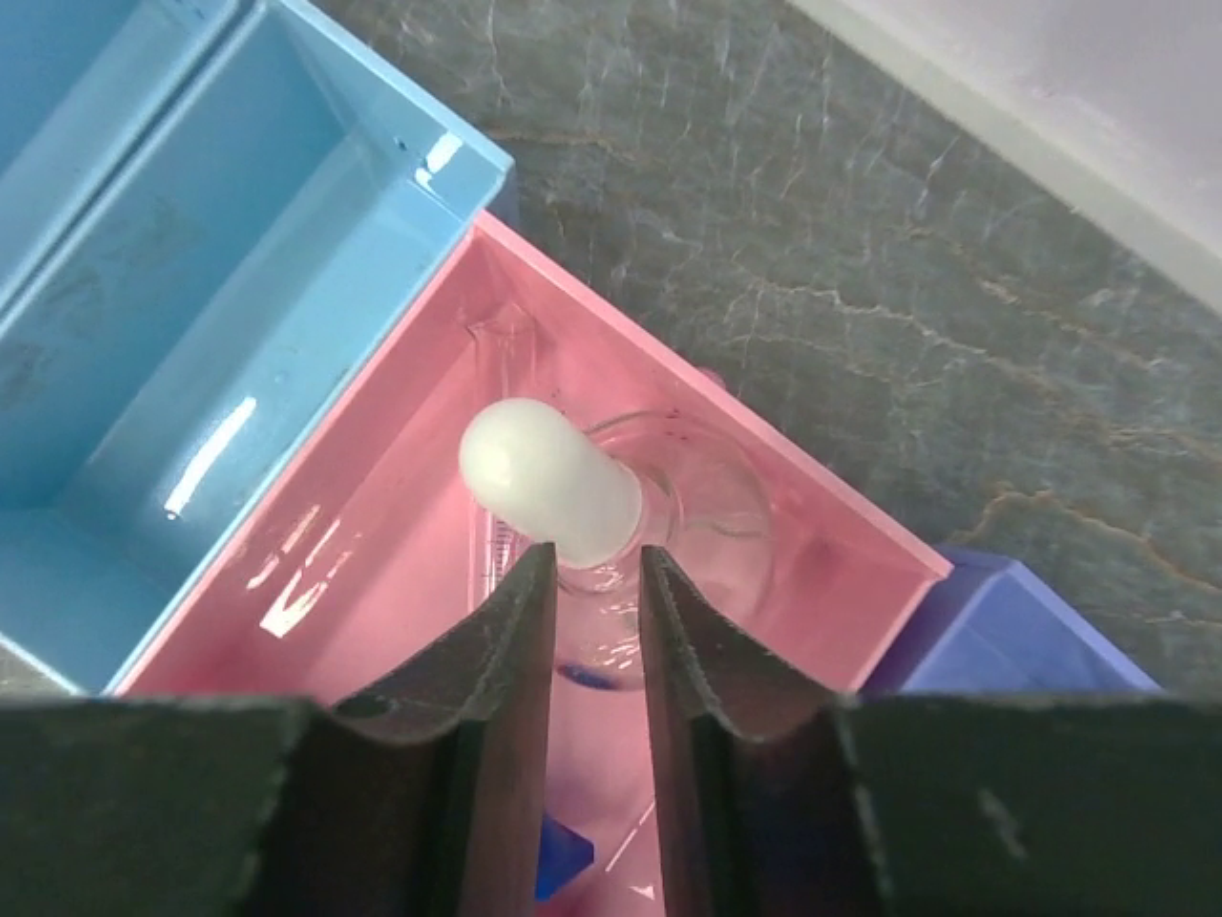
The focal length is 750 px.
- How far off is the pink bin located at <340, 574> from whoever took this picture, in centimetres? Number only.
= 24.6
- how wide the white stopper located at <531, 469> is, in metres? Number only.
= 0.026
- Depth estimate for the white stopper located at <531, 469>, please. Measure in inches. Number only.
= 6.4
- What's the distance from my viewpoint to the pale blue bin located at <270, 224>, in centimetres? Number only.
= 24.4
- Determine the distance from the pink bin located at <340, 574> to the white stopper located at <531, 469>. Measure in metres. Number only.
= 0.116
